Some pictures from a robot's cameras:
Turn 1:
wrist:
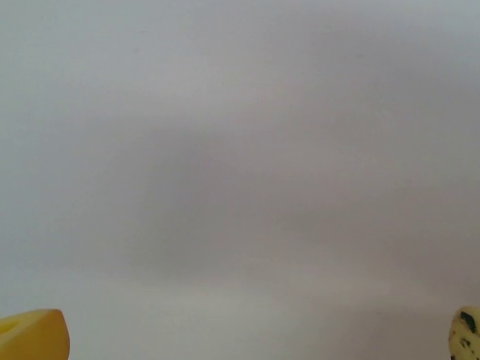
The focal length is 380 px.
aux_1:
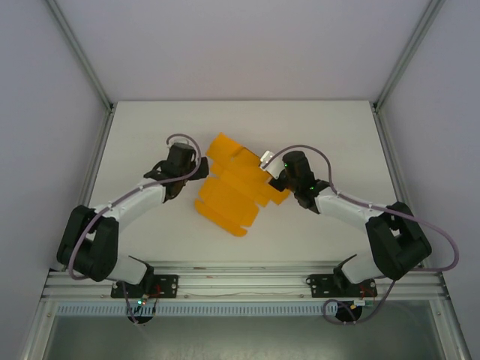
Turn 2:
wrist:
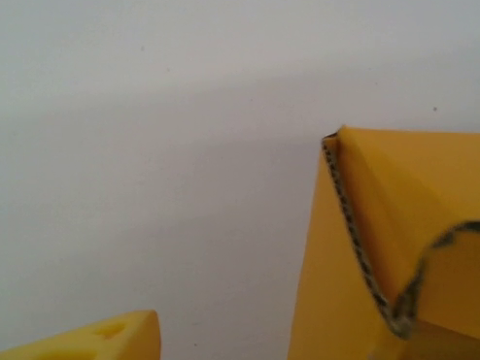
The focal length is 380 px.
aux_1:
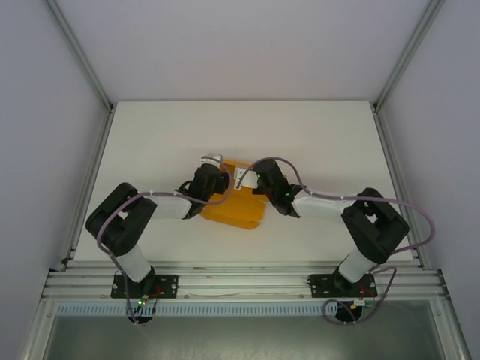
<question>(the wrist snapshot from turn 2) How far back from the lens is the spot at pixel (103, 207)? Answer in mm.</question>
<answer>roughly 168 mm</answer>
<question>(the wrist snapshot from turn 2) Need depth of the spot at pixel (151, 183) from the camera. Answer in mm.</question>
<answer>roughly 175 mm</answer>
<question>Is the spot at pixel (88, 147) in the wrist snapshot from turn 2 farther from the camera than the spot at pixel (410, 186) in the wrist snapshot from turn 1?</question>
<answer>no</answer>
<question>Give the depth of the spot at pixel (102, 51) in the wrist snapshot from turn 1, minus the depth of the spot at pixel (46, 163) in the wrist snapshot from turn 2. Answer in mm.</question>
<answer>57 mm</answer>
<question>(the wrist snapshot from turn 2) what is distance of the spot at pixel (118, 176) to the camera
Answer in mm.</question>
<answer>roughly 177 mm</answer>
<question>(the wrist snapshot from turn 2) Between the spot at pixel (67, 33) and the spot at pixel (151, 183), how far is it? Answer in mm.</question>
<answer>roughly 122 mm</answer>
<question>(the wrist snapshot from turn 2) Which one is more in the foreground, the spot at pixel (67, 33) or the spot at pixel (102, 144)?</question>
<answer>the spot at pixel (102, 144)</answer>
